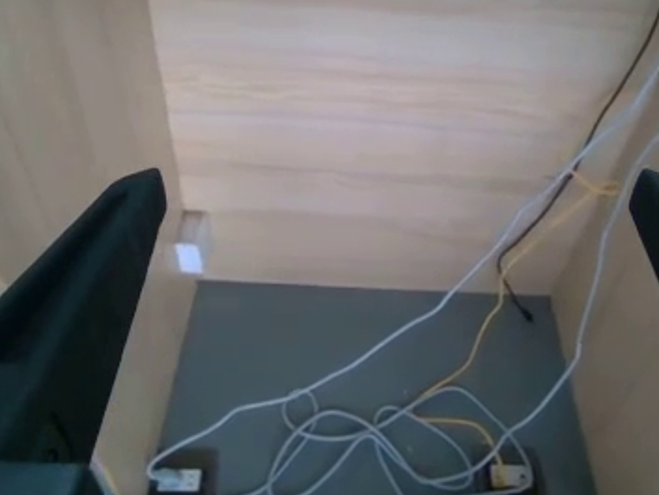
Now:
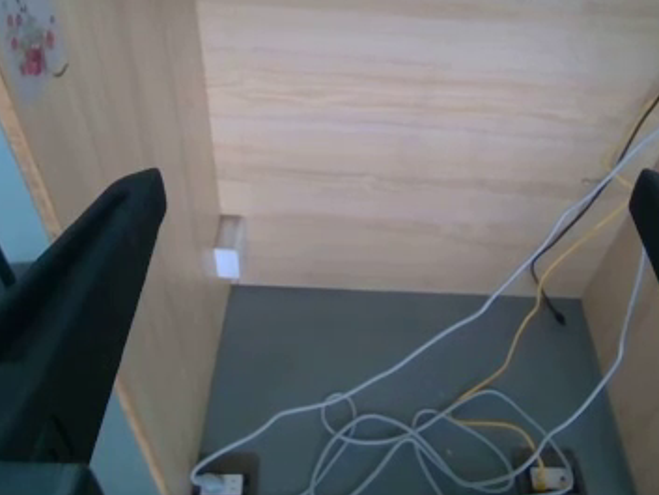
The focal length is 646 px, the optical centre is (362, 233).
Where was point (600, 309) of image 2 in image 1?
[567, 306]
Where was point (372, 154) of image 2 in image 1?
[332, 149]
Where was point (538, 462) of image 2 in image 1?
[496, 458]
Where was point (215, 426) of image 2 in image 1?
[175, 421]
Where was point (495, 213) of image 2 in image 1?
[459, 210]
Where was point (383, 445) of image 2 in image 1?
[343, 441]
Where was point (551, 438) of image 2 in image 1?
[511, 434]
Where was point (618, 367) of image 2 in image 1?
[577, 364]
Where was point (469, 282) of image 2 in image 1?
[432, 279]
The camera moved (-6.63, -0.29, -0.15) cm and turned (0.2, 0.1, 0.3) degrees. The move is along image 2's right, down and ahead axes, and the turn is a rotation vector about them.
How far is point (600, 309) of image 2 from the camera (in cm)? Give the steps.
Same point in image 1: (567, 306)
Lens distortion: small
Without the rotation = (567, 306) rotated by (-0.2, -0.1, -0.3) degrees = (566, 307)
Disparity in x = 566 - 600 = -34 px
Pixels from centre = 566 - 362 = 204 px
Depth = (focal length × move right - pixels from centre × move ahead) / disparity = (646 × (-6.63) - 204 × (-0.15)) / (-34) = (-4282.98 - (-30.6)) / (-34) = -4252.38 / (-34) = 125.1 cm
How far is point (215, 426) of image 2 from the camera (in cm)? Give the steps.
Same point in image 1: (175, 421)
Lens distortion: small
Without the rotation = (175, 421) rotated by (-0.2, -0.1, -0.3) degrees = (175, 425)
Disparity in x = 175 - 215 = -40 px
Pixels from centre = 175 - 362 = -187 px
Depth = (focal length × move right - pixels from centre × move ahead) / disparity = (646 × (-6.63) - (-187) × (-0.15)) / (-40) = (-4282.98 - 28.05) / (-40) = -4311.03 / (-40) = 107.8 cm
